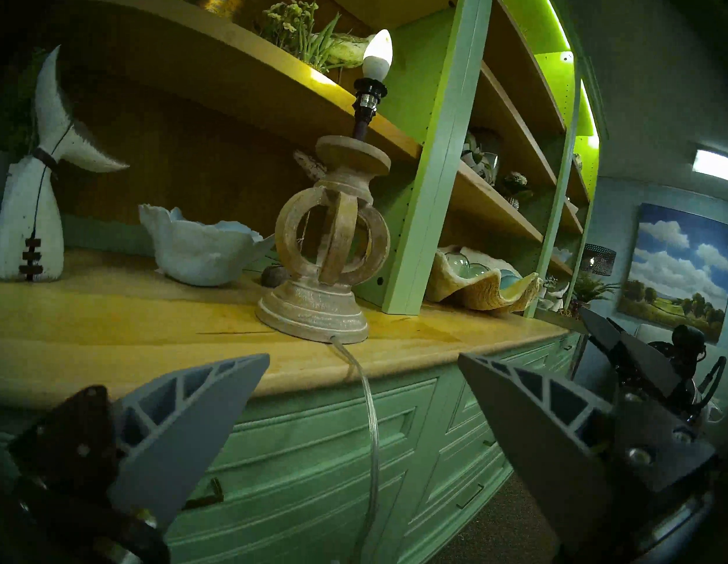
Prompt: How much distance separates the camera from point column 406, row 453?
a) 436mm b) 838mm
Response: a)

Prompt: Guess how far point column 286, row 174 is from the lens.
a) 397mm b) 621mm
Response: b)

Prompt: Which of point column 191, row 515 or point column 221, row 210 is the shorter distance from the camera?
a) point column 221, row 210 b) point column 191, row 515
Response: b)

